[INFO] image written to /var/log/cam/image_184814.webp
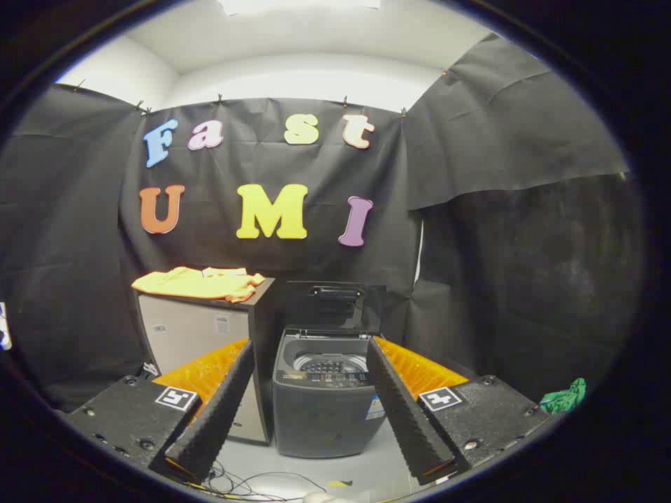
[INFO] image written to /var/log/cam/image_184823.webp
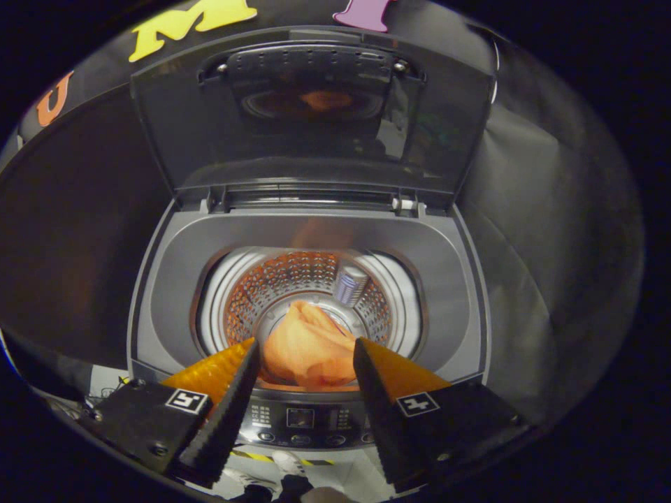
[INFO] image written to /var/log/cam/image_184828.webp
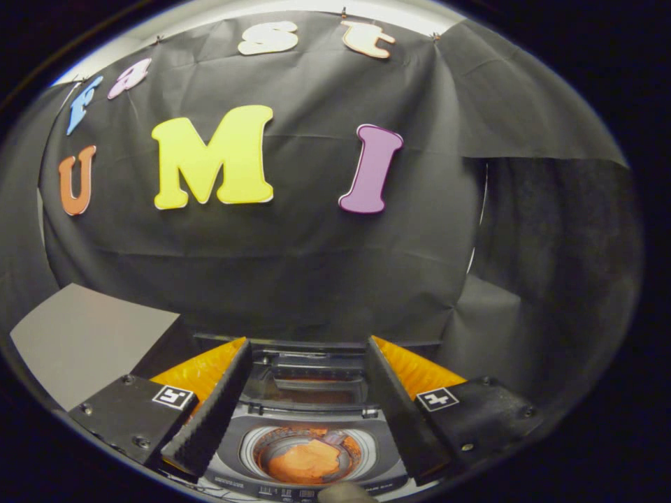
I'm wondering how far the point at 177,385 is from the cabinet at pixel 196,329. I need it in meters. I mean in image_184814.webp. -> 0.522 m
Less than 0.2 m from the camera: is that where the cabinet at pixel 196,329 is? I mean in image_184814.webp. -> no
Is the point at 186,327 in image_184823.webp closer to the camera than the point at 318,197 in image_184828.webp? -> yes
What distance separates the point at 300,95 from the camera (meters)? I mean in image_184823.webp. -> 0.150 m
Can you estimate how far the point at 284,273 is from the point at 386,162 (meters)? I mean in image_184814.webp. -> 0.894 m
